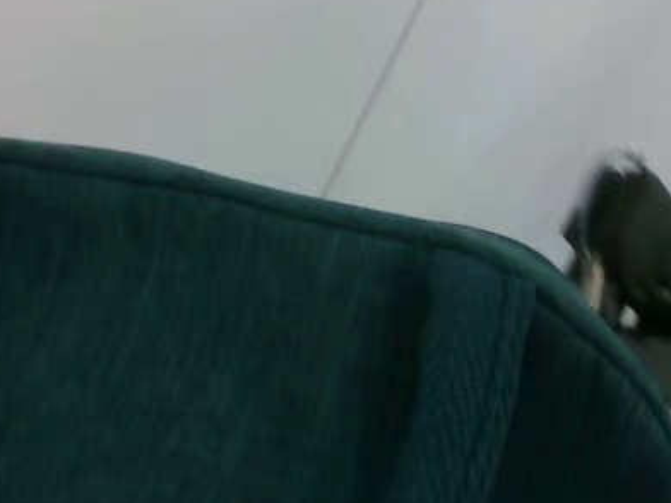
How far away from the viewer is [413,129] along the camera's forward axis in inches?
30.08

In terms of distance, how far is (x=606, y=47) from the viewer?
98.1cm

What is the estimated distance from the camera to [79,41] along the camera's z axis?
0.499 meters

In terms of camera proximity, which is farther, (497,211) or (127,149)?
(497,211)

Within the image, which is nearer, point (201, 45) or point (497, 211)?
point (201, 45)

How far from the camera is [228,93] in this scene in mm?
593

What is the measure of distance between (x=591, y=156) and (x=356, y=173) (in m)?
0.402

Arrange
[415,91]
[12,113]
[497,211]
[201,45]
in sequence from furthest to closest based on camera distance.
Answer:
[497,211]
[415,91]
[201,45]
[12,113]

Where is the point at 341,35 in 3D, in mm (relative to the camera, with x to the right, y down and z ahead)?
(4, -134, 658)

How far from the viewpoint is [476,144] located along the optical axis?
33.40 inches

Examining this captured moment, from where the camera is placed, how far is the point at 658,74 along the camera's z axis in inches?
43.64

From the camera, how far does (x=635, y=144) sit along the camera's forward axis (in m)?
1.130

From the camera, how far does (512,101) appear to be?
871mm

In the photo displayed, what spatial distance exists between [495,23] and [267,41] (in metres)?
0.261

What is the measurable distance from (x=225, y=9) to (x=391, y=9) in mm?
156

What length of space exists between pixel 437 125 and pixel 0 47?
1.289 ft

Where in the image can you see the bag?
[161,445]

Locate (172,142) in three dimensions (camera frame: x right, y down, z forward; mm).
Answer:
(-89, -59, 571)
